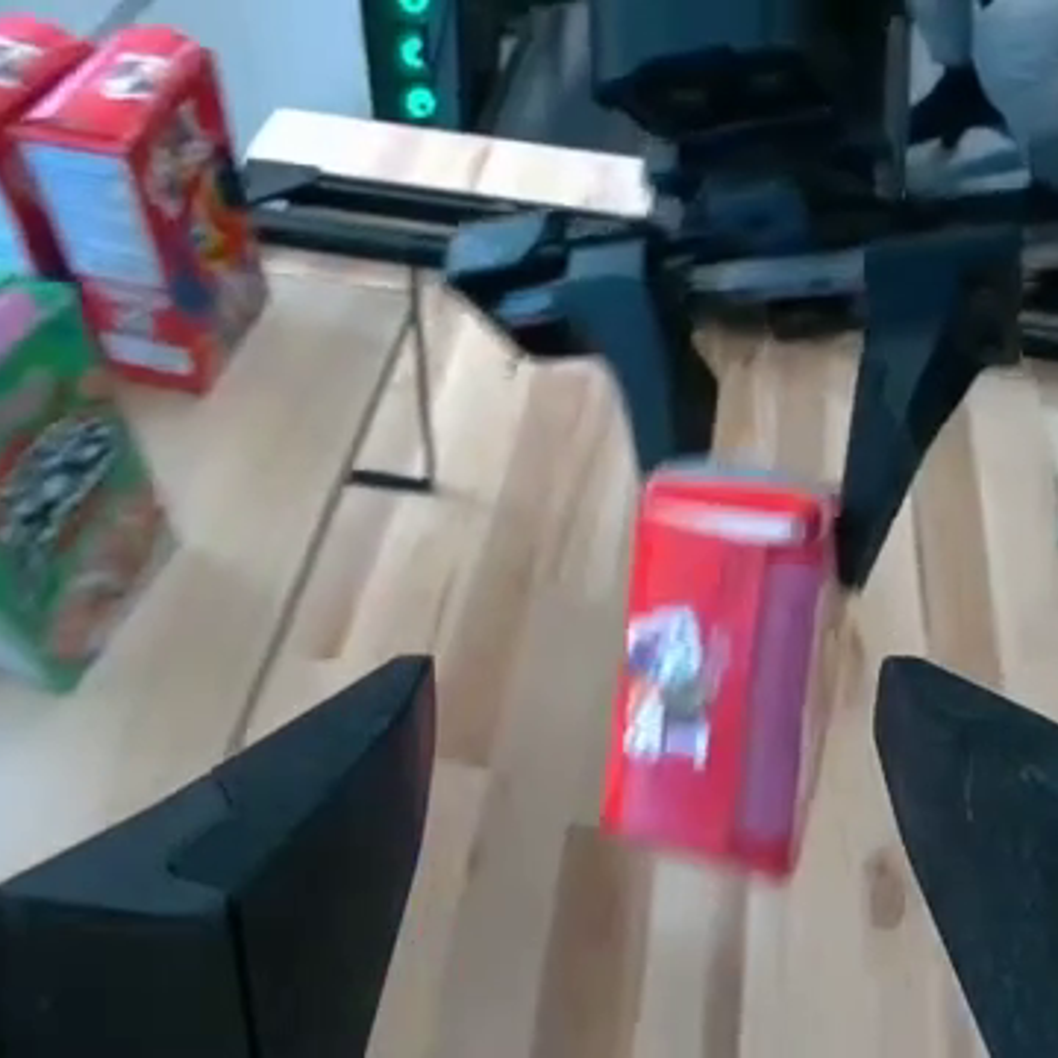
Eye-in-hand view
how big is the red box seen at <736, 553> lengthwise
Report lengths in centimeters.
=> 7.3
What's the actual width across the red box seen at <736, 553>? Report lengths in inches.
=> 1.4
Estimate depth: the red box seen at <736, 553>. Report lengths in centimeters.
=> 17.7
